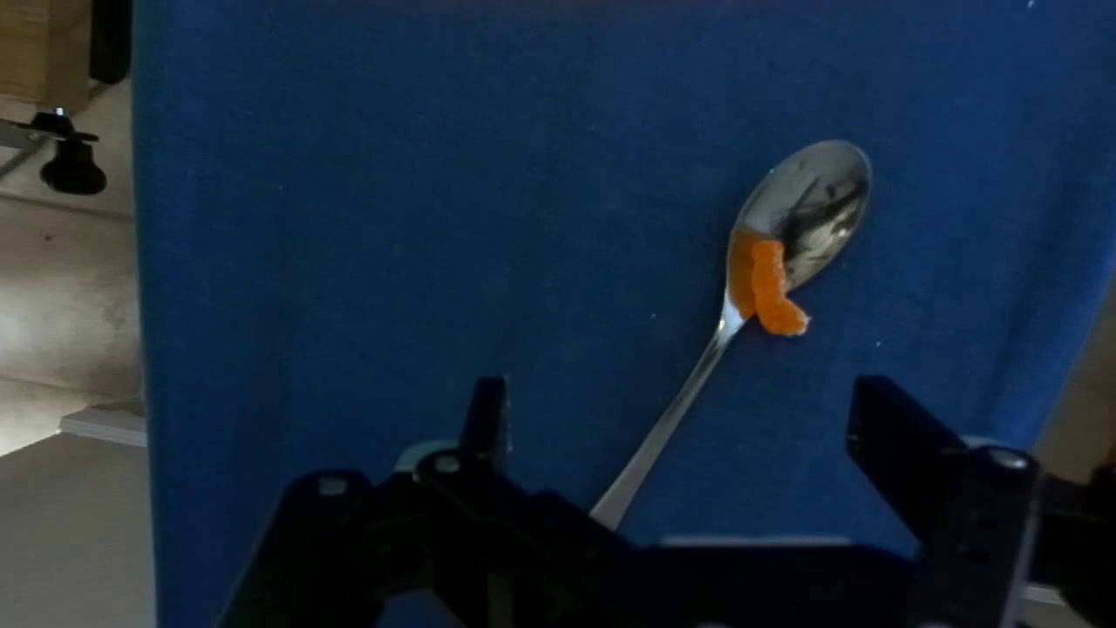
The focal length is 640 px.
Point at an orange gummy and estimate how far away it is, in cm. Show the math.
Position in the image: (785, 319)
Opposite edges: (755, 241), (789, 335)
Size in pixels = √((789 − 755)² + (335 − 241)²) = 100 px
Real size ≈ 3.2 cm
Depth = focal length × real size / size in pixels = 640 × 3.2 / 100 = 20.5 cm
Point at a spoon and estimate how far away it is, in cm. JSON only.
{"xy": [807, 201], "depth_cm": 20.8}
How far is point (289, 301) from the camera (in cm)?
21.5
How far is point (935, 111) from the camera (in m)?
0.207
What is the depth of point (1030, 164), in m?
0.209
